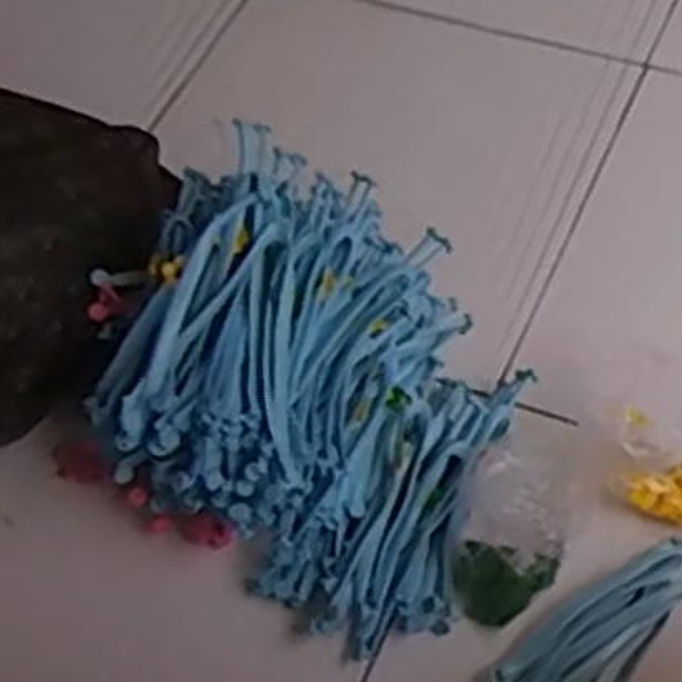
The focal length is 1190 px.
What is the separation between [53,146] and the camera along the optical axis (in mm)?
881

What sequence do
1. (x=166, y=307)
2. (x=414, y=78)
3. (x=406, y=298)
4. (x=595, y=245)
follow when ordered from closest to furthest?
(x=166, y=307) < (x=406, y=298) < (x=595, y=245) < (x=414, y=78)

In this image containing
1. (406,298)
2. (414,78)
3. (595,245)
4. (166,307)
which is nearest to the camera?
(166,307)

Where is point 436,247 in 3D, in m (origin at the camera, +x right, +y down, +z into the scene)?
(0.068, -0.065, 0.847)

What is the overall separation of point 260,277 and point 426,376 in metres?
0.147

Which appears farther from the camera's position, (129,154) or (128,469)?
(129,154)

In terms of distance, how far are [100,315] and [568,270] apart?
371 mm

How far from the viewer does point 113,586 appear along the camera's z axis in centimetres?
82.2

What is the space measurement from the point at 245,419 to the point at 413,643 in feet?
0.618

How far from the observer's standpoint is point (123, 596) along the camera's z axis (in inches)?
32.28

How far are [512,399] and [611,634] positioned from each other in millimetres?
194

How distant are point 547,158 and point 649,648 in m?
0.449

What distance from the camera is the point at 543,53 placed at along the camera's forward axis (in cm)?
109.4

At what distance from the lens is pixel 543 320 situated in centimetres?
93.4

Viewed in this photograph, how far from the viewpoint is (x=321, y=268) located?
0.797 m

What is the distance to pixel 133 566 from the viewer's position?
0.828 meters

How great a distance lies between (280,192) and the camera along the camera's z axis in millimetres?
788

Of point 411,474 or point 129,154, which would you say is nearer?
point 411,474

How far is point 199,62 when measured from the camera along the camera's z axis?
43.96 inches

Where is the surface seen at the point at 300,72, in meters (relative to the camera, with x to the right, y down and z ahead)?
(-0.034, -0.241, 1.121)

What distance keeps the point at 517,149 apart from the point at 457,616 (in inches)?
17.37

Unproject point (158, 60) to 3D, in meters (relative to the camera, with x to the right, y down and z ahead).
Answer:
(-0.160, -0.246, 1.111)
